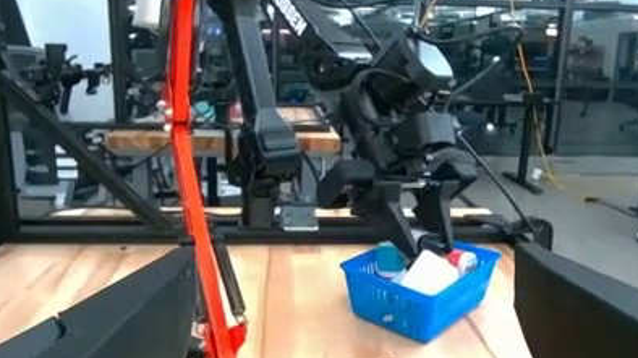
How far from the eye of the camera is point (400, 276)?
1.734 feet

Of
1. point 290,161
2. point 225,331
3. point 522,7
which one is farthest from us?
point 522,7

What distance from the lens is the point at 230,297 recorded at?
1.145ft

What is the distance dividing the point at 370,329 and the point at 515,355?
0.458 feet

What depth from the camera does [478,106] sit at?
470.0 cm

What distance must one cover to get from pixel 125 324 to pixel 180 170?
1.139ft

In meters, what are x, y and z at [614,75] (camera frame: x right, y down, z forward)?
(2.693, -0.944, 4.796)

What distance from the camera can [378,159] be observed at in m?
0.539

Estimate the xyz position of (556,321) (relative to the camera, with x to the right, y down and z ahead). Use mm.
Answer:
(41, 25, 90)

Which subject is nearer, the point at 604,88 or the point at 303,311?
the point at 303,311

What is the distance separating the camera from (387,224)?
52.4 centimetres

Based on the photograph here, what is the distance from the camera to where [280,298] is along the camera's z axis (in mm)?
591

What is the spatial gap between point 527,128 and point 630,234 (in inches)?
57.38

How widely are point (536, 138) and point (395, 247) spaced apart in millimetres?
4577

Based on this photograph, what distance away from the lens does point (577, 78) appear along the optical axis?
4.837 m

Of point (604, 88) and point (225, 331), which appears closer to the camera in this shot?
point (225, 331)

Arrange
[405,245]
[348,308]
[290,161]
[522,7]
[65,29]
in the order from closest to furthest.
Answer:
[405,245] < [348,308] < [290,161] < [65,29] < [522,7]

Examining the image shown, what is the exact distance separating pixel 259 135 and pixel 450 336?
0.350 m

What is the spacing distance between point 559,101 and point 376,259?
475.0cm

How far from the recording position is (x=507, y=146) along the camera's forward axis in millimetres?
4758

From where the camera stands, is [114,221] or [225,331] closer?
[225,331]

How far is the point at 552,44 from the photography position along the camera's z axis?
477.8cm

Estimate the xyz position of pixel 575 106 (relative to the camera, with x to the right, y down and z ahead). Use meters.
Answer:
(2.378, -0.674, 4.882)
